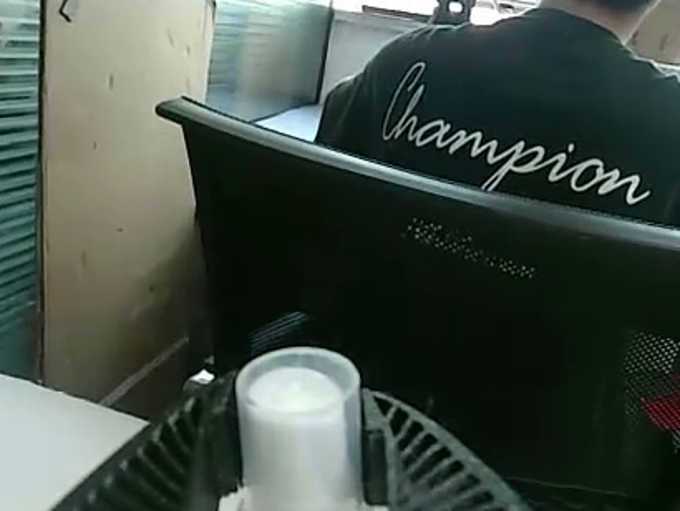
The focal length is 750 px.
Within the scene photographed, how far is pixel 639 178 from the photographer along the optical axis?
2.258ft

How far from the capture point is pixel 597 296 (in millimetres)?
537

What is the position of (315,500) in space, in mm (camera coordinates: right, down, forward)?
(-4, 40, 123)

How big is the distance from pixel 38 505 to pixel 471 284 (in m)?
0.326

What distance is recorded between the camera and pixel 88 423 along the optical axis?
1.614 feet

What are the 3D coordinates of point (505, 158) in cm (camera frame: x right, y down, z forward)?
(15.2, -9.0, 70.4)

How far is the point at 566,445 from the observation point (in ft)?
2.000

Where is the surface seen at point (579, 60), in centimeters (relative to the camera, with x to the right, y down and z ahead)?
(22.0, -17.9, 70.5)

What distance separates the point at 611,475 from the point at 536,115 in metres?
0.320

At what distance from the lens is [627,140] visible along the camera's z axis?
2.259 feet

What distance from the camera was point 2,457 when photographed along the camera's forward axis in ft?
1.478

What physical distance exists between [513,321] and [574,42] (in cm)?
29.6

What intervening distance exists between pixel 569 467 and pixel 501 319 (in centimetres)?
14.8

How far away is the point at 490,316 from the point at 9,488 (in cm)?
34.9

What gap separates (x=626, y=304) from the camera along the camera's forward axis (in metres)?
0.537

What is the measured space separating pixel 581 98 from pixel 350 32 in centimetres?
143.7

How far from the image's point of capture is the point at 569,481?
623 mm

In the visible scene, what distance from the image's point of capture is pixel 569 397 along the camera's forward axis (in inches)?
23.20
